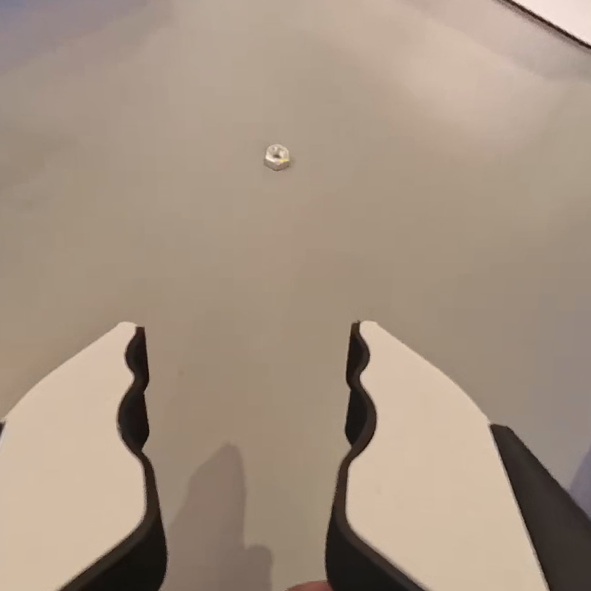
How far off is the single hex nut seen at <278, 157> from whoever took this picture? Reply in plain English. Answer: About 29.6 centimeters.
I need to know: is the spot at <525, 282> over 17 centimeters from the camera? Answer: Yes.
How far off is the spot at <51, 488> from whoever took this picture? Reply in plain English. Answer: I'd say 7.0 centimeters.
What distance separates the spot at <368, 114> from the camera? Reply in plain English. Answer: 32.9 centimeters, roughly.
